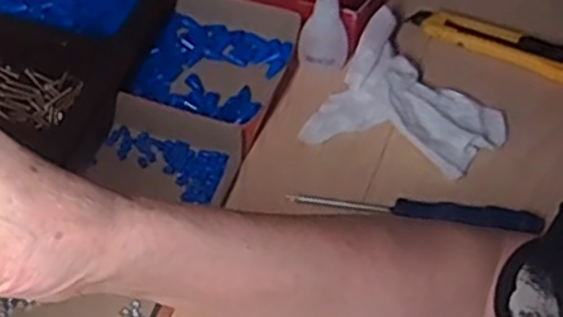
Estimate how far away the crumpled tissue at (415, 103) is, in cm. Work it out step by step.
Opposite edges: (355, 50), (503, 145)
True span: about 12.4 cm
Apparent span = sqrt((503 - 355)^2 + (145 - 50)^2) = 176 px
Focal length: about 770 px
Depth = focal length * true span / apparent span = 770 * 12.4 / 176 = 54.2 cm
